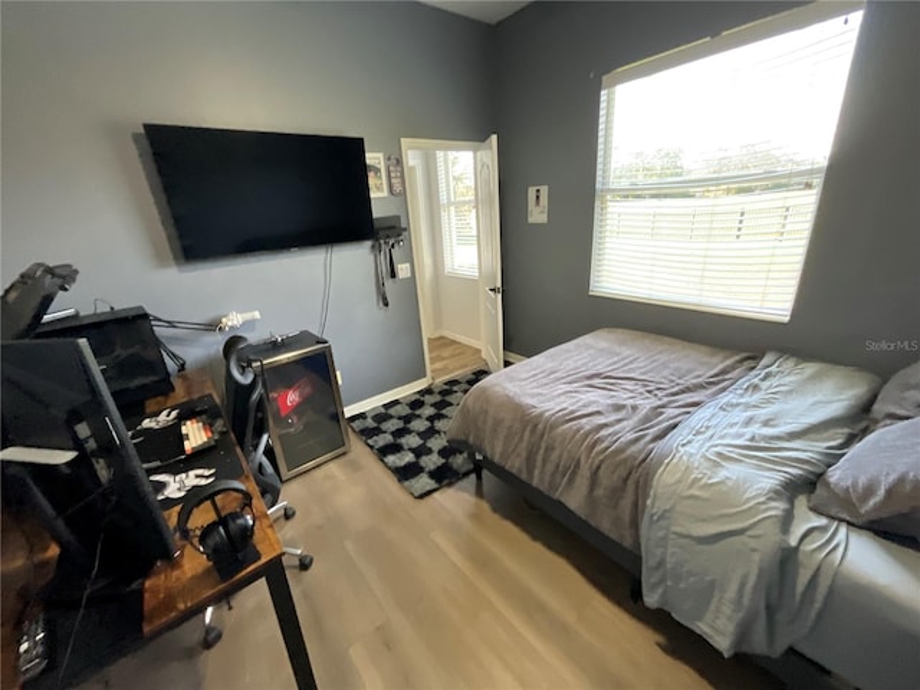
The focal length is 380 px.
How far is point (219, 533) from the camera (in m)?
0.879
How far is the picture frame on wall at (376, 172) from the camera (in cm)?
277.0
